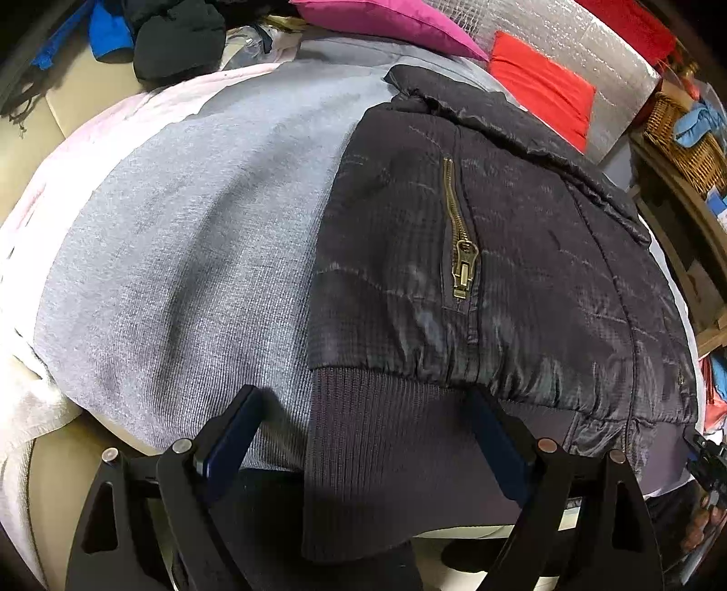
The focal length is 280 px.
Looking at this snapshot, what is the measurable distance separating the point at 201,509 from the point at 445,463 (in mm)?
96

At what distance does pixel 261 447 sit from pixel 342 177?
0.502ft

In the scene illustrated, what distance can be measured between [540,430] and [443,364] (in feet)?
0.234

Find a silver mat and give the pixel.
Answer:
(590, 59)

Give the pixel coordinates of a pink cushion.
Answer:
(390, 22)

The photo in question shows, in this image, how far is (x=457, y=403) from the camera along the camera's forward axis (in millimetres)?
110

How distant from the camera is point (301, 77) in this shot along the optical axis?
27.7 centimetres

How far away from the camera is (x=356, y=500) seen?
0.303 feet

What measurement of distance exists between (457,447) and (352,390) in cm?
5.3

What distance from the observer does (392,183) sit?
154 mm

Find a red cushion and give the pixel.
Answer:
[540,86]

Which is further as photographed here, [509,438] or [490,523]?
[490,523]

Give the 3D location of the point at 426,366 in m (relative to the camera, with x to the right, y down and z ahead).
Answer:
(0.025, 0.022, 0.108)

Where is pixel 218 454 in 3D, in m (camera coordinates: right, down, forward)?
(-0.043, 0.043, 0.068)

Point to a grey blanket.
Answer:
(181, 254)

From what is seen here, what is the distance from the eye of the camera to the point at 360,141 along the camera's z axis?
177mm

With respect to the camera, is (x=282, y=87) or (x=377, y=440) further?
(x=282, y=87)

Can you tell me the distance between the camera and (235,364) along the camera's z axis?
124 millimetres

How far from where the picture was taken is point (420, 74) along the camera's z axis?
0.251 meters

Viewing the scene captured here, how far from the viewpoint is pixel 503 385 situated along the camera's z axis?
0.374 feet

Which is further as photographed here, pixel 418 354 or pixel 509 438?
pixel 418 354
